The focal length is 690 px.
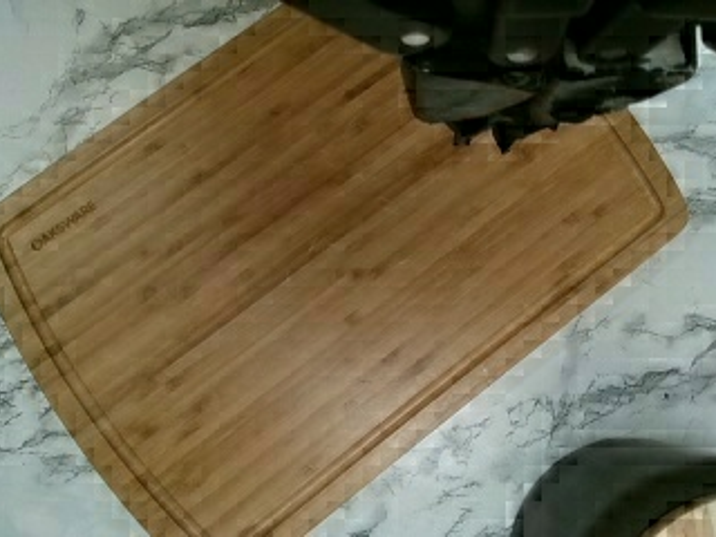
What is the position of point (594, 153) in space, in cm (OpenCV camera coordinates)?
(16.0, -7.8, 46.8)

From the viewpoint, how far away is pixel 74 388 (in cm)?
44.9

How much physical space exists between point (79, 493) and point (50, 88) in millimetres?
281

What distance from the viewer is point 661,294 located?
1.527 ft

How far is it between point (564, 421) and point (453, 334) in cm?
9.3

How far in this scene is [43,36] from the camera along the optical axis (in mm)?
506

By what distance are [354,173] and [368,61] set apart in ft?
0.27

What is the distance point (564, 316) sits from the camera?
0.46m

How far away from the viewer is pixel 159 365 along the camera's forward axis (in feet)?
1.48

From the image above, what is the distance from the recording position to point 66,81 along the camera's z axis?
0.50m

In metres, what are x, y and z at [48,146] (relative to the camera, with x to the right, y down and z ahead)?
(-0.218, -0.086, 0.489)

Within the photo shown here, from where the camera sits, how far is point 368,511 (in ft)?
1.46

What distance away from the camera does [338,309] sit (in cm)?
45.2

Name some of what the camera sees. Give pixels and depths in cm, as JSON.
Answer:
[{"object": "wooden cutting board", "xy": [327, 291], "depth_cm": 45.4}]

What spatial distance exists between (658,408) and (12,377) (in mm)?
426
